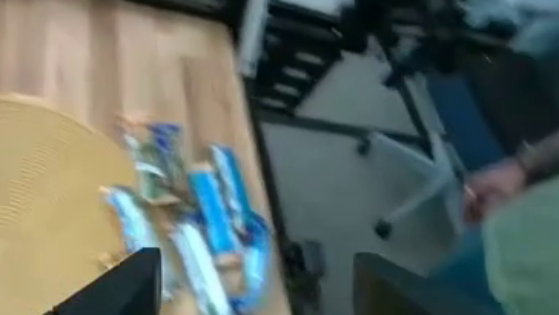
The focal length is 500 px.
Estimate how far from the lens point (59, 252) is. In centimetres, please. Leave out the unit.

48.5

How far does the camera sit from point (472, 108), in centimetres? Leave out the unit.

178.1

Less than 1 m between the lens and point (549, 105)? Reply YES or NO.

NO

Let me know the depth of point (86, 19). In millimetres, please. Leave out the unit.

676

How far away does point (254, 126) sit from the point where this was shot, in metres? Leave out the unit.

0.726

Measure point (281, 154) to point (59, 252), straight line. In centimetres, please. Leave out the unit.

146.7

